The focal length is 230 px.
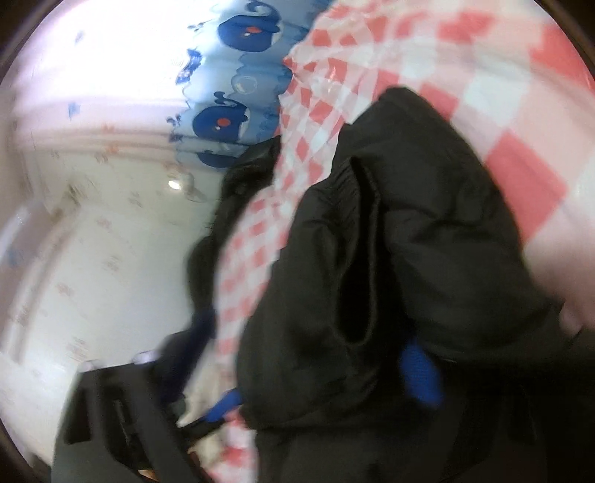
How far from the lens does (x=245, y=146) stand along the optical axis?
895 mm

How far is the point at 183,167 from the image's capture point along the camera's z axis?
3.345ft

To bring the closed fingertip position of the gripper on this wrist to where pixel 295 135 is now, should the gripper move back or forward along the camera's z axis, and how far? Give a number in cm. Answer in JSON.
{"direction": "forward", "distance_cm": 45.4}

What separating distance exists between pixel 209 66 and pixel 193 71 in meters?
0.068

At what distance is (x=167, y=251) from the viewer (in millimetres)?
1155

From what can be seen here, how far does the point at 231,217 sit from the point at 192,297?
39.6 cm

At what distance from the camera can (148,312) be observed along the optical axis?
0.896 meters

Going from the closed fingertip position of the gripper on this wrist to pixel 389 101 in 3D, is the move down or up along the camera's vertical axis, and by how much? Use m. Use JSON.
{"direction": "up", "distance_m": 0.143}

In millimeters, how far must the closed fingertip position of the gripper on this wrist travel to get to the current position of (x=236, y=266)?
691

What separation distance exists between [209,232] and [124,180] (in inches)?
28.72

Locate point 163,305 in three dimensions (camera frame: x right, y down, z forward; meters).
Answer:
(-0.654, 0.275, 0.949)

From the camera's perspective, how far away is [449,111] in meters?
0.130

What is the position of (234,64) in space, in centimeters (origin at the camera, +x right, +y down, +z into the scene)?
(-24.6, -70.6, 63.2)

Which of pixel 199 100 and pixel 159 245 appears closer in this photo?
pixel 199 100

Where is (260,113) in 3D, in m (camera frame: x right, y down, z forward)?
(-0.159, -0.574, 0.833)

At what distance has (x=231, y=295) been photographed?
776 millimetres

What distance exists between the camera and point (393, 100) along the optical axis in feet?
0.414

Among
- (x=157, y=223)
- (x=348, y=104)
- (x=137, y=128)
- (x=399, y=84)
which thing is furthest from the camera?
(x=157, y=223)

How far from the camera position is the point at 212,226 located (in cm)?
93.3

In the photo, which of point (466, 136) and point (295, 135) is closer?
point (466, 136)

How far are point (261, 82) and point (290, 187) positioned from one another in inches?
19.79

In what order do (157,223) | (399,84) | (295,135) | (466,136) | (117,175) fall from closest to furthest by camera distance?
(466,136)
(399,84)
(295,135)
(117,175)
(157,223)

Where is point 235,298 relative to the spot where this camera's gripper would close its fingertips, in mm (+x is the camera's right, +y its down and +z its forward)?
(-214, 131, 614)

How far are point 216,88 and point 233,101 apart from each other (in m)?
0.094

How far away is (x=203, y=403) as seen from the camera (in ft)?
1.602

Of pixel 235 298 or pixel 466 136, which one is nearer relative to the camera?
pixel 466 136

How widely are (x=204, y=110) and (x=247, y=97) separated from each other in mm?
197
